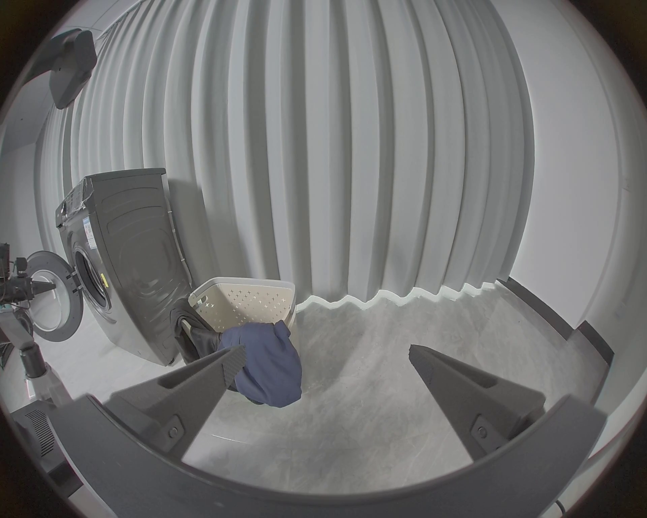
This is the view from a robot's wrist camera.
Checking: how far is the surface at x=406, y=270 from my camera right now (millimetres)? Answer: 952 mm
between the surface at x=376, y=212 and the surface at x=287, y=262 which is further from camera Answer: The surface at x=287, y=262
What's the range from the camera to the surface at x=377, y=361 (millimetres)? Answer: 656 mm
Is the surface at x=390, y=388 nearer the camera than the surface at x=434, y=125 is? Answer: Yes
